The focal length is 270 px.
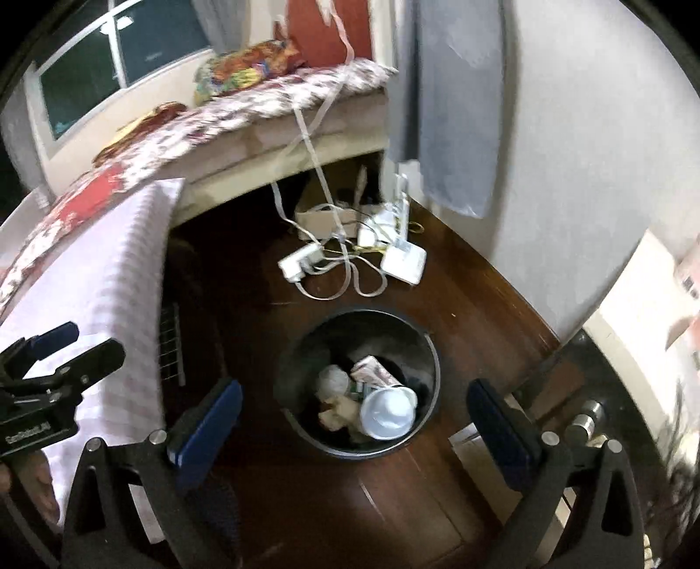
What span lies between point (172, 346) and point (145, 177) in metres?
0.46

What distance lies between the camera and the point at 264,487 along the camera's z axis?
465 mm

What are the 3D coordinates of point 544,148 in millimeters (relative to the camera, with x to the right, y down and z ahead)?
(378, -301, 366)

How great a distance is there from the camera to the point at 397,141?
1.762 feet

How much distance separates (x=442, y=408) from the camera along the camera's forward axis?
54.9 cm

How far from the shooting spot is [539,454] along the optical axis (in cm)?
5.4

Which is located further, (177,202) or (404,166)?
(404,166)

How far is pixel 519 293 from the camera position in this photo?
24.64 inches

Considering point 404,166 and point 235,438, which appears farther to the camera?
point 404,166

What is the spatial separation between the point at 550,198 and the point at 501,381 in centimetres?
44.1

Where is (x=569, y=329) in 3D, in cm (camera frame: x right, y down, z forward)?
(52.2, 7.0, 49.0)

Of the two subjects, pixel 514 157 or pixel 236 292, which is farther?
pixel 236 292

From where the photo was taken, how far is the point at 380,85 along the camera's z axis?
59.2cm

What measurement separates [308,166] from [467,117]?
0.51 metres

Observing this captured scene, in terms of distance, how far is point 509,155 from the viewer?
0.46 meters

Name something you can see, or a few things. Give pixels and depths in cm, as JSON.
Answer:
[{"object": "crumpled beige cloth", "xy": [339, 409], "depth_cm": 41.2}, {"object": "round black trash bin", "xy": [431, 350], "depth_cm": 37.2}, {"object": "router", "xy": [404, 262], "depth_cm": 77.0}, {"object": "white plastic cup", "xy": [387, 409], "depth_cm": 42.4}, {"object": "carton", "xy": [372, 372], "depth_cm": 52.3}]

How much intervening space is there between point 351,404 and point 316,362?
4.10 inches

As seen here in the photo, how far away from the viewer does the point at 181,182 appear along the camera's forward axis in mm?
527
